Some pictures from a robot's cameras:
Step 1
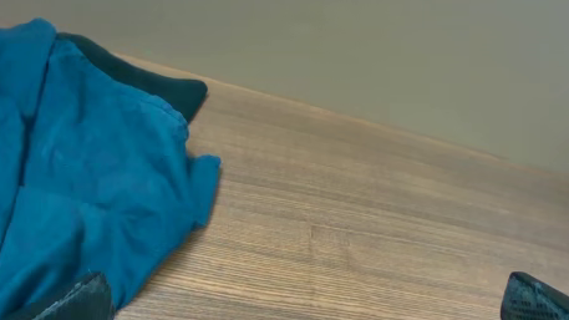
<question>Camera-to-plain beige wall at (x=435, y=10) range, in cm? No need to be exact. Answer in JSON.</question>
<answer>{"result_cm": 54}</answer>
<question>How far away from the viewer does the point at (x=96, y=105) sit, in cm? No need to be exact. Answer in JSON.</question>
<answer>{"result_cm": 42}</answer>
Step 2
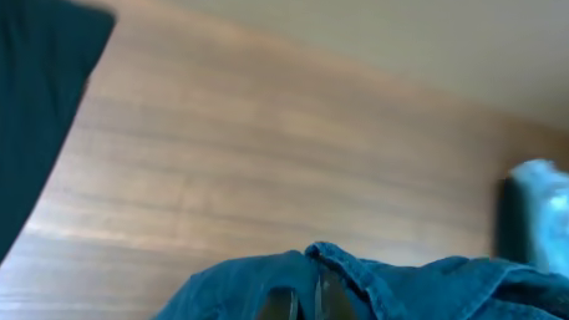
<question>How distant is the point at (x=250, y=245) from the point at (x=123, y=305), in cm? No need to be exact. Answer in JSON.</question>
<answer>{"result_cm": 16}</answer>
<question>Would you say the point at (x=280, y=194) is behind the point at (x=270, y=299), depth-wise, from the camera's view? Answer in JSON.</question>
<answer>{"result": true}</answer>
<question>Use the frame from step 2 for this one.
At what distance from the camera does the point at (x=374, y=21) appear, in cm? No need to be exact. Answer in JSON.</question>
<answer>{"result_cm": 63}</answer>
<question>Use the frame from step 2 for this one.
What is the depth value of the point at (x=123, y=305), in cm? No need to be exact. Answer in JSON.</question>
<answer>{"result_cm": 46}</answer>
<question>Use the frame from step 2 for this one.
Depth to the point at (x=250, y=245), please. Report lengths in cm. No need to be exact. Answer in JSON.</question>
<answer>{"result_cm": 53}</answer>
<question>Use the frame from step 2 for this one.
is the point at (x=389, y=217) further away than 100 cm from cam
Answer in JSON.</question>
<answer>{"result": false}</answer>
